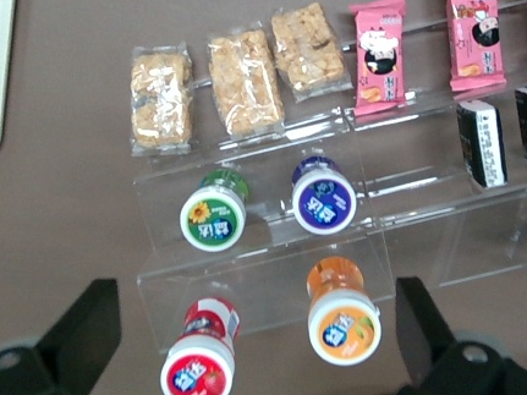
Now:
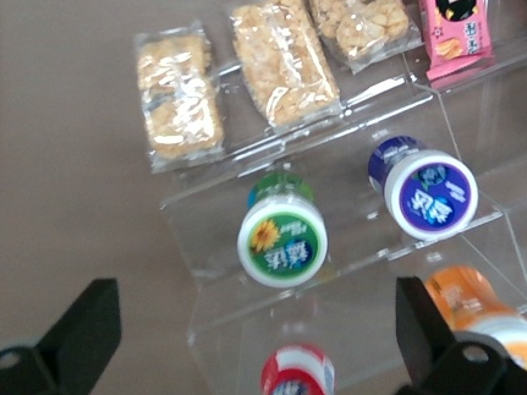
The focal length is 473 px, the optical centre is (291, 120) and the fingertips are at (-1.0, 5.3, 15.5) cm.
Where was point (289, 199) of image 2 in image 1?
[221, 190]
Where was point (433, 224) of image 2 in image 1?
[321, 222]
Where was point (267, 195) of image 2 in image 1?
[210, 184]
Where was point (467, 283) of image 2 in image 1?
[340, 268]
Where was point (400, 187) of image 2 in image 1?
[300, 193]
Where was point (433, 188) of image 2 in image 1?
[324, 197]
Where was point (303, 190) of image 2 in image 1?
[241, 185]
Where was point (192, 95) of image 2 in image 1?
[170, 101]
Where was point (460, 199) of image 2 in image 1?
[342, 208]
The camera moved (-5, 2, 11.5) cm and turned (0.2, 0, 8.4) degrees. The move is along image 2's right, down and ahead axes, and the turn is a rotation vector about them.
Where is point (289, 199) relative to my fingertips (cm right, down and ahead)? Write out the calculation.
Same point in image 1: (221, 190)
Lens distortion: small
Without the rotation = (221, 190) rotated by (-0.2, 0, -8.4) degrees = (232, 201)
Parallax in x = 232 - 289 = -57 px
Pixels from centre = 232 - 291 = -59 px
Depth = (focal length × move right - pixels from centre × move ahead) / parallax = (473 × (-5) - (-59) × 11.5) / (-57) = (-2365 - (-678.5)) / (-57) = -1686.5 / (-57) = 29.6 cm
Right of the camera = (x - centre x) × depth / focal length = (289 - 291) × 29.6 / 473 = -0.1 cm
Down from the camera = (y - centre y) × depth / focal length = (199 - 120) × 29.6 / 473 = 4.9 cm
Offset = (right, down, depth) - fingertips = (-0.1, 4.9, 29.6) - (-1.0, 5.3, 15.5) = (0.9, -0.4, 14.1) cm
Is that point where the fingertips would close? no
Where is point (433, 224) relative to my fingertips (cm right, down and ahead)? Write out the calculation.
Same point in image 1: (321, 222)
Lens distortion: small
Without the rotation = (321, 222) rotated by (-0.2, 0, -8.4) degrees = (336, 218)
Parallax in x = 336 - 433 = -97 px
Pixels from centre = 336 - 291 = 45 px
Depth = (focal length × move right - pixels from centre × move ahead) / parallax = (473 × (-5) - 45 × 11.5) / (-97) = (-2365 - 517.5) / (-97) = -2882.5 / (-97) = 29.7 cm
Right of the camera = (x - centre x) × depth / focal length = (433 - 291) × 29.7 / 473 = 8.9 cm
Down from the camera = (y - centre y) × depth / focal length = (224 - 120) × 29.7 / 473 = 6.5 cm
Offset = (right, down, depth) - fingertips = (8.9, 6.5, 29.7) - (-1.0, 5.3, 15.5) = (9.9, 1.2, 14.2) cm
Is that point where the fingertips would close? no
